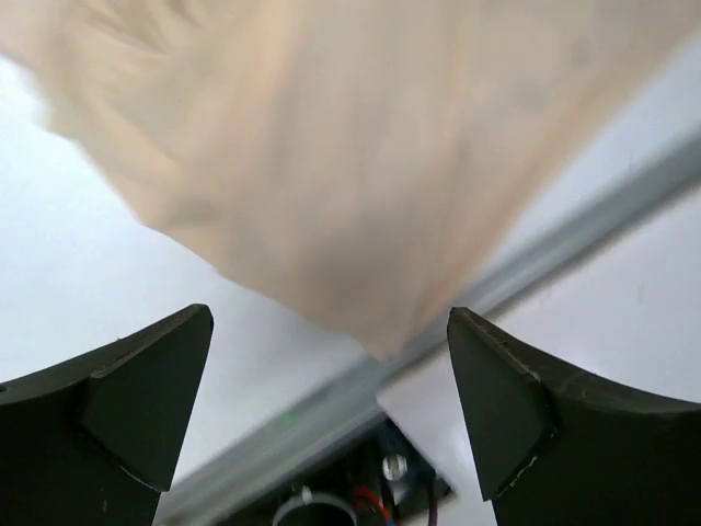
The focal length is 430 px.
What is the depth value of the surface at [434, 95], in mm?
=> 231 mm
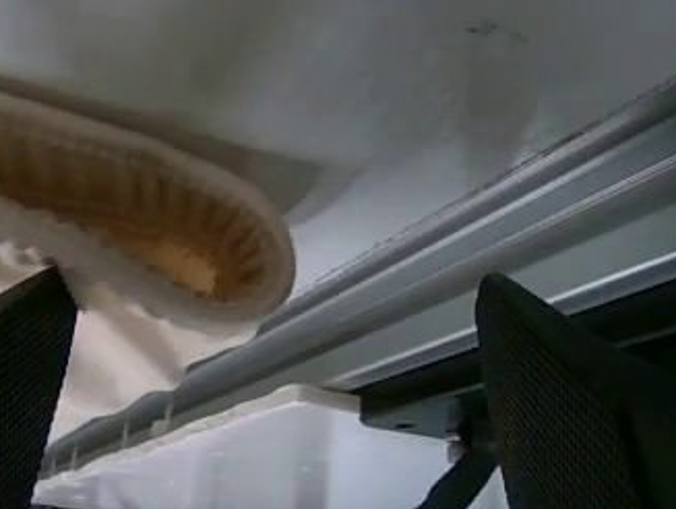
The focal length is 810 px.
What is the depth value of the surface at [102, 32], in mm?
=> 96 mm
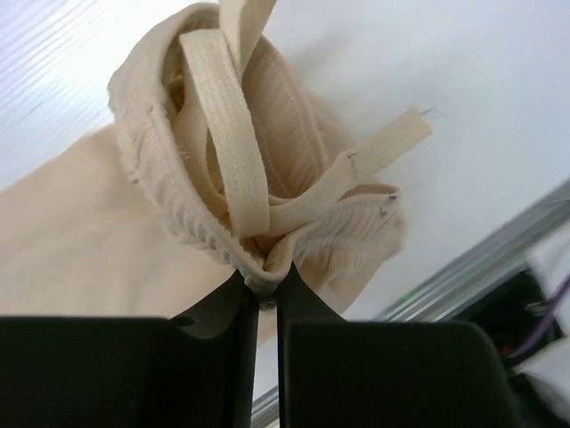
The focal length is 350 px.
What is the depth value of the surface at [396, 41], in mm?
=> 233 mm
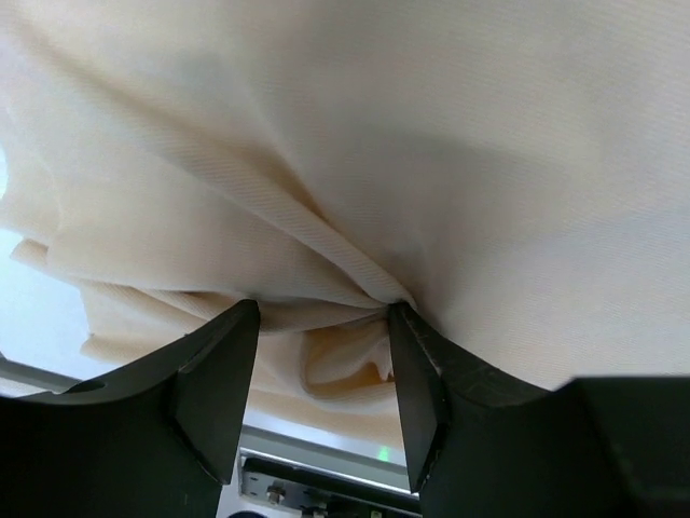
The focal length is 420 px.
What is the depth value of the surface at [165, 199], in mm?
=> 145 mm
